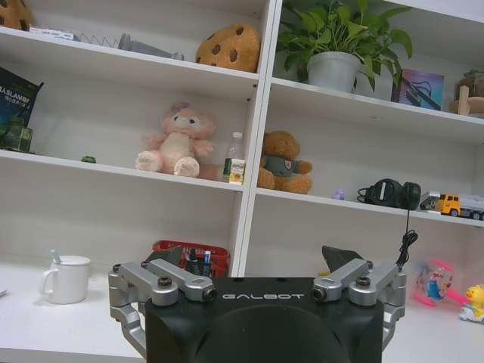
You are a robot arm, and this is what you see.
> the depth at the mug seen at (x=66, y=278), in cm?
About 67.5cm
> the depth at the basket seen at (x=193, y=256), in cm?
About 84.3cm
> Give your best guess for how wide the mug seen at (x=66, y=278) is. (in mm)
About 100mm
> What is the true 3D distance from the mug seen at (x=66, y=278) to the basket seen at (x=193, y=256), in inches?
About 12.5in
